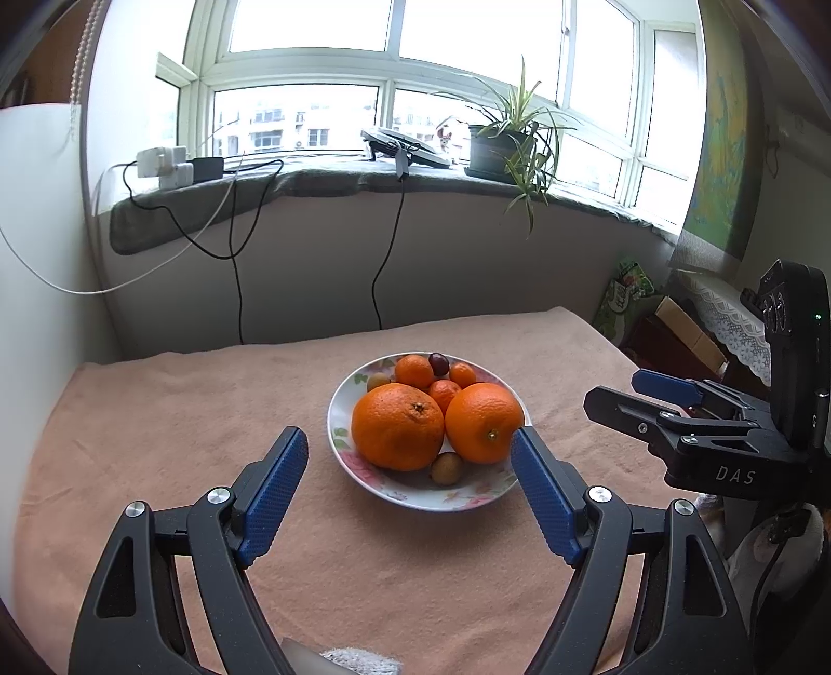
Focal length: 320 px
(1) If someone denied that the potted plant is farther from the camera than the small brown fruit at (447,468), would they be wrong or right?
1) wrong
2) right
Solution: 1
(2) If this photo were converted to a disparity image with closer points shown lighter, which would be darker, the small brown fruit at (447,468) or the potted plant?
1) the potted plant
2) the small brown fruit
Solution: 1
(3) Scanning this photo from bottom to top, which do you reach first, the small brown fruit at (447,468) or the dark plum?
1) the dark plum
2) the small brown fruit
Solution: 2
